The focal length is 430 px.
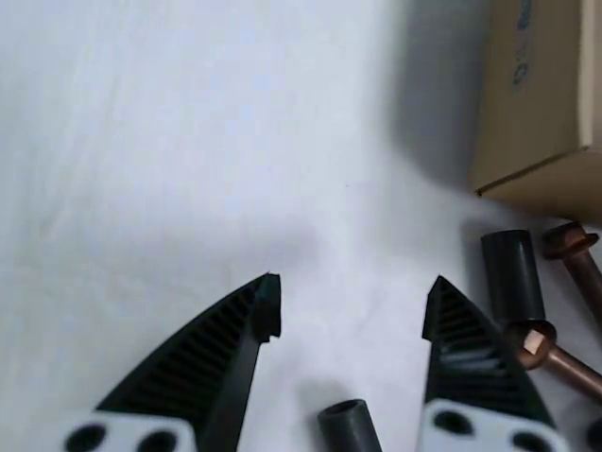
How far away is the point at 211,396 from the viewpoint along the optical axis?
0.087 m

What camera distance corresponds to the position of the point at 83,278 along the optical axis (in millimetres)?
152

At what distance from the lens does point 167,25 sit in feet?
0.570

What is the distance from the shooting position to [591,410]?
170 mm

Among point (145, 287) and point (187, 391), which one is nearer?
point (187, 391)

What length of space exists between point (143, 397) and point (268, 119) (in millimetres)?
118

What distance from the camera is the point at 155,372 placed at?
8.9 centimetres

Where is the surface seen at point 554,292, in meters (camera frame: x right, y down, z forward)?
(0.102, 0.027, 0.176)

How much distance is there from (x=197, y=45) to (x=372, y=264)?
0.370 feet

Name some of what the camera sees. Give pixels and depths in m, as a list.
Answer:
- sleeve [347, 425]: 0.142 m

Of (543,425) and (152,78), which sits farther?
(152,78)

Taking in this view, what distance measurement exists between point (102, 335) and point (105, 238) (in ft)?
0.112

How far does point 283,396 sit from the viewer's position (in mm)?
154

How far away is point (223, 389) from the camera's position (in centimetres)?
8.7

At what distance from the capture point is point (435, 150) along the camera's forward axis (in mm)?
180

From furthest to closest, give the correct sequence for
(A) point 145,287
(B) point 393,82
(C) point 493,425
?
1. (B) point 393,82
2. (A) point 145,287
3. (C) point 493,425

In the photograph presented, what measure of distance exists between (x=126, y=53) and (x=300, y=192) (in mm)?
89

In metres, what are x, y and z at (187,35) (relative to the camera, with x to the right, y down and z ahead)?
(-0.046, -0.078, 0.174)
